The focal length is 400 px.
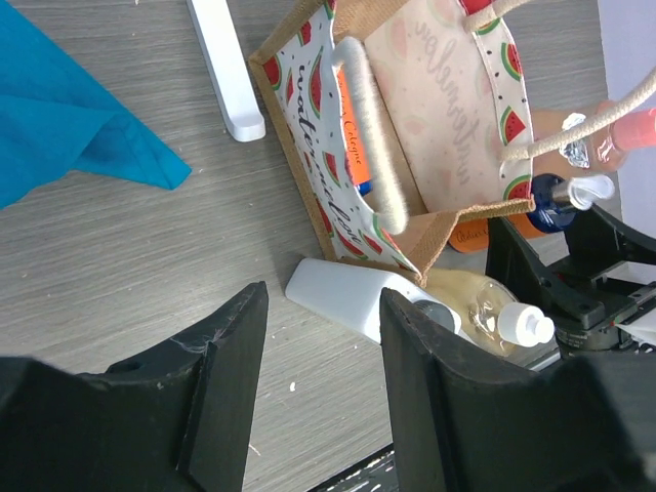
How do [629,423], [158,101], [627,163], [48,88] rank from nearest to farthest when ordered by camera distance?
1. [629,423]
2. [48,88]
3. [158,101]
4. [627,163]

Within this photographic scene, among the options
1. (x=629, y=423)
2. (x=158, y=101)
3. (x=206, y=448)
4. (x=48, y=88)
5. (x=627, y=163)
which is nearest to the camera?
(x=629, y=423)

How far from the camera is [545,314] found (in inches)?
12.74

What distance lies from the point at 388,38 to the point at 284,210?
0.193 meters

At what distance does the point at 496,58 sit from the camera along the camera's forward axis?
12.83 inches

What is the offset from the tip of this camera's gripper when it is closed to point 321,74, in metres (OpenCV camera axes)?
(-0.002, -0.132, 0.115)

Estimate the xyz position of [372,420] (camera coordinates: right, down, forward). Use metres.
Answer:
(0.050, 0.194, 0.449)

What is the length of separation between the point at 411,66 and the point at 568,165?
0.172m

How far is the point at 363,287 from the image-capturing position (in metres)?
0.275

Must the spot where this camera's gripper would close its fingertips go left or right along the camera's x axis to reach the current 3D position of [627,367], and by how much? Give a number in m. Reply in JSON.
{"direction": "right", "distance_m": 0.028}

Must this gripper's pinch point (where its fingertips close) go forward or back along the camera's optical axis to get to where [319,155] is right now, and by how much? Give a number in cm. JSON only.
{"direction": "forward", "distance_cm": 16.7}

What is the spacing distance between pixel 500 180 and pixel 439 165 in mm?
77

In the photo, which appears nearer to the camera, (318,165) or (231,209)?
(318,165)

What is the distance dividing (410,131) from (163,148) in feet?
0.804

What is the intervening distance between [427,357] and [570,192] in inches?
12.51

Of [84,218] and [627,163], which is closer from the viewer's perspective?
[84,218]

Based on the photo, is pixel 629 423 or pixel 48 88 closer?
pixel 629 423

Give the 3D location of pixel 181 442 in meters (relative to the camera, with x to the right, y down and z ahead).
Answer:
(-0.023, 0.031, 0.063)

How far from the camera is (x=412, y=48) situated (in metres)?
0.372

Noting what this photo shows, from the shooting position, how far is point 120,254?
13.21 inches

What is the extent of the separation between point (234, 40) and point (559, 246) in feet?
1.649

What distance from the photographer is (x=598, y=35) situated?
23.24 inches

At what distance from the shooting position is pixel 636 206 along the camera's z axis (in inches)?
25.42

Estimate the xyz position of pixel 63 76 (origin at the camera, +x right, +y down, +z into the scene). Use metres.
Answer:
(-0.206, -0.133, 0.309)

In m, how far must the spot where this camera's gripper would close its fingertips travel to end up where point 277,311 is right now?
0.256

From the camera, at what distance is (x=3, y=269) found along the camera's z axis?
0.992 ft

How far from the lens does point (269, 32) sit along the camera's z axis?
1.247 feet
